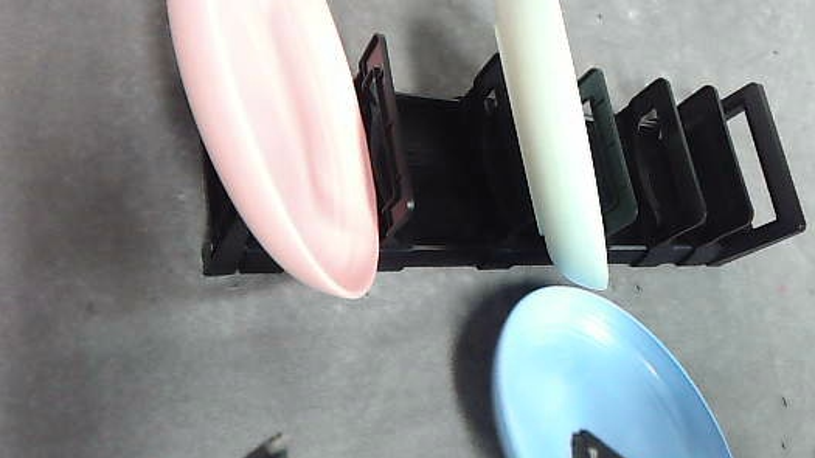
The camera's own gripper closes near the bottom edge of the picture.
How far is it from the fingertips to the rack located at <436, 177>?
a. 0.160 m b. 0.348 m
b. 0.348 m
